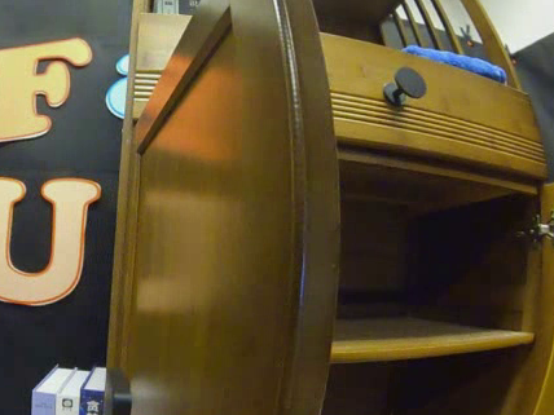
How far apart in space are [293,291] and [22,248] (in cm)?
79.0

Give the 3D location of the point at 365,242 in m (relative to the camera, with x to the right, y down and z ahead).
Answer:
(0.172, 0.070, 0.780)

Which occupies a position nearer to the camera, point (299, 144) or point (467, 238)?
point (299, 144)

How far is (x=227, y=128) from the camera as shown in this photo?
6.67 inches

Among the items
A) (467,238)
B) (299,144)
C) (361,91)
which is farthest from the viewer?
(467,238)

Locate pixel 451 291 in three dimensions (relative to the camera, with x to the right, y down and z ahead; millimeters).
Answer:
(325, 154, 692)

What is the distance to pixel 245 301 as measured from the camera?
13.7cm

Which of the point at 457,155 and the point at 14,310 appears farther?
the point at 14,310

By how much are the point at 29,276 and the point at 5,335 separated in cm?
16.5

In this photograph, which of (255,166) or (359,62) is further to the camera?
(359,62)

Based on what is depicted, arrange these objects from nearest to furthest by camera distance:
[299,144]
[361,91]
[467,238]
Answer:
[299,144]
[361,91]
[467,238]

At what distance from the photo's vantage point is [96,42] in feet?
2.677

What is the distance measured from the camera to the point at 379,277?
78.6 cm

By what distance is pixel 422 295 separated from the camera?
764 mm

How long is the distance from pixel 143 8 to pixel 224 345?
1.322 feet

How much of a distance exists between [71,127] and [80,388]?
1.954ft

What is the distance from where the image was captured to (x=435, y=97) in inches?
18.39

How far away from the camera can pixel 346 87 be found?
16.63 inches

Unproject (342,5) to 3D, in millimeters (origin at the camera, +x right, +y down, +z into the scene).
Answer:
(179, -472, 786)

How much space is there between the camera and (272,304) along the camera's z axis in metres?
0.120

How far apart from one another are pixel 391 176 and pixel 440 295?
0.341 meters

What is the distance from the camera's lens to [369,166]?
445mm

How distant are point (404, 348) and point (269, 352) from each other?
36.4 centimetres
